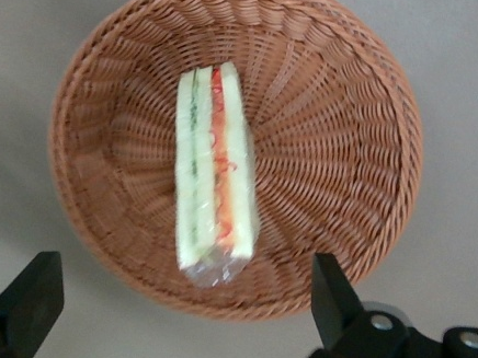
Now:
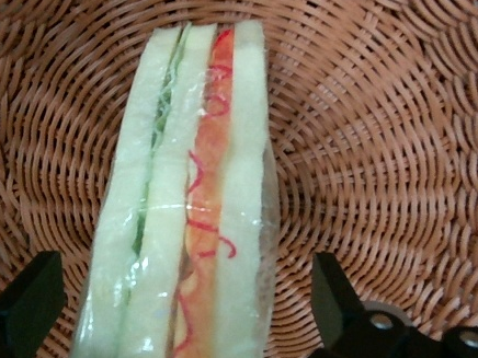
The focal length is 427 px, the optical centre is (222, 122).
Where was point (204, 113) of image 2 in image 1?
[213, 111]
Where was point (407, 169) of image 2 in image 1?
[325, 120]
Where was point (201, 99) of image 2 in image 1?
[210, 105]
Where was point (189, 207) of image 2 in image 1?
[213, 153]
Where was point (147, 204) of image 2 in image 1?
[195, 155]
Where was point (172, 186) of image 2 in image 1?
[204, 146]
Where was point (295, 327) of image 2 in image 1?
[287, 220]
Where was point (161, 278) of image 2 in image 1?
[207, 181]
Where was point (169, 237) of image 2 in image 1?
[207, 165]
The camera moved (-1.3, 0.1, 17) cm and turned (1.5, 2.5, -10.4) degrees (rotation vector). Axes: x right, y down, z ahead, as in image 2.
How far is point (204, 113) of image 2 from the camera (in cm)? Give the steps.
Same point in image 1: (213, 111)
Lens distortion: small
With the camera's turn undone = (213, 111) rotated by (-1.5, -2.5, 10.4) degrees = (196, 119)
Parallax in x = 196 - 204 = -8 px, too small to triangulate
Depth ≈ 14.0 cm
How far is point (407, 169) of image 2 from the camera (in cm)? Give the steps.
Same point in image 1: (325, 120)
Lens distortion: small
With the camera's turn undone = (325, 120) rotated by (-1.5, -2.5, 10.4) degrees = (303, 148)
Parallax in x = 303 - 407 = -104 px
Pixels from centre = 303 - 222 = 81 px
Depth = (focal length · move right - pixels from centre · move ahead) / parallax = (427 · (-1.3) - 81 · 17) / (-104) = (-555.1 - 1377) / (-104) = -1932.1 / (-104) = 18.6 cm
